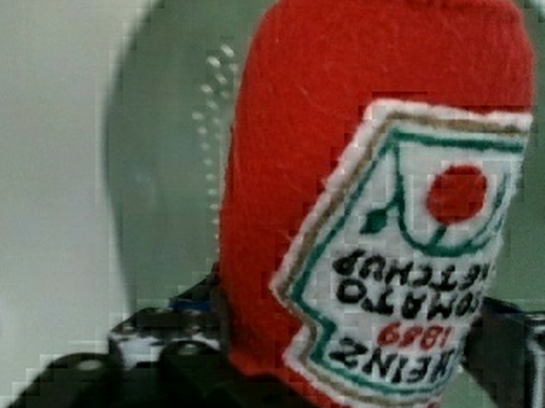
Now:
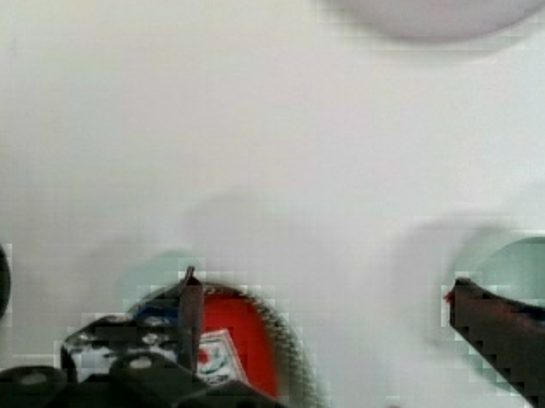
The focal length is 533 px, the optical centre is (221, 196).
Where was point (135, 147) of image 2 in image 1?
out of view
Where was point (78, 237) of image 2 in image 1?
out of view
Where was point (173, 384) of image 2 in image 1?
on the gripper
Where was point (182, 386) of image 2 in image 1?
on the gripper
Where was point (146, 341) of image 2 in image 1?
on the gripper
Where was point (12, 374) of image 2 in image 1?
on the gripper
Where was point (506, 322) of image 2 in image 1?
on the gripper
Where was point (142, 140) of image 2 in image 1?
out of view
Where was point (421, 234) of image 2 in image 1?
out of view
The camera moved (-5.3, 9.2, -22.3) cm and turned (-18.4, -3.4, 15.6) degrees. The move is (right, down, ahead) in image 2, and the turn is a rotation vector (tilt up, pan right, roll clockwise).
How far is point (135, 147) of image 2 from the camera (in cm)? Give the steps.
Same point in image 1: out of view, so can't triangulate
Depth: about 44.4 cm
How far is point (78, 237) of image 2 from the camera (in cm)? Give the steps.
Same point in image 1: out of view, so can't triangulate
Depth: about 44.4 cm
